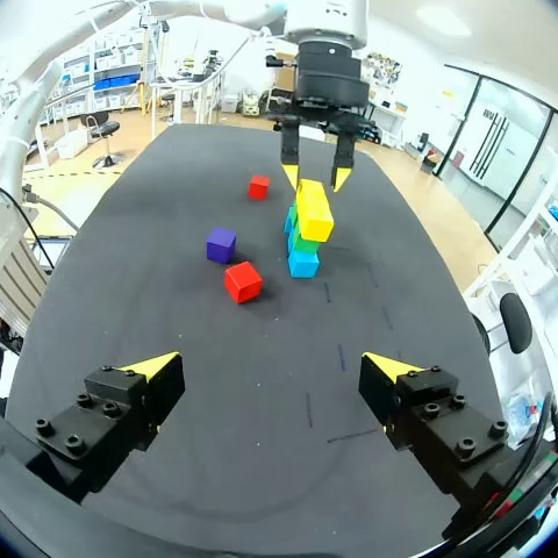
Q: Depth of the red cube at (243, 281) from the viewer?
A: The depth is 26.1cm.
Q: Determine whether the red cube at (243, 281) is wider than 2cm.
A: Yes
